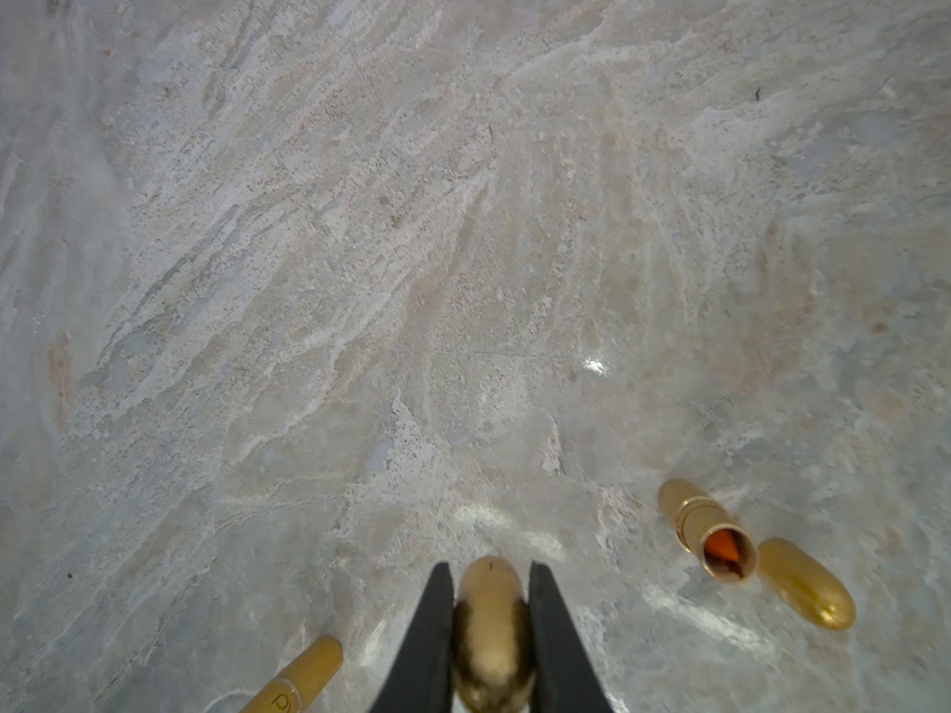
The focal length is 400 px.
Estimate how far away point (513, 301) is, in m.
0.20
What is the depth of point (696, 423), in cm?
17.8
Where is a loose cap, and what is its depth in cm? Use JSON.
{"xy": [807, 592], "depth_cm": 13.7}
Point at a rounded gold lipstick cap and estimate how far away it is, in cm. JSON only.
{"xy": [488, 592], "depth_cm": 8.2}
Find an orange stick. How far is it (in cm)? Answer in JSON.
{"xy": [720, 545], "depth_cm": 12.4}
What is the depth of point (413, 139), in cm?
21.5
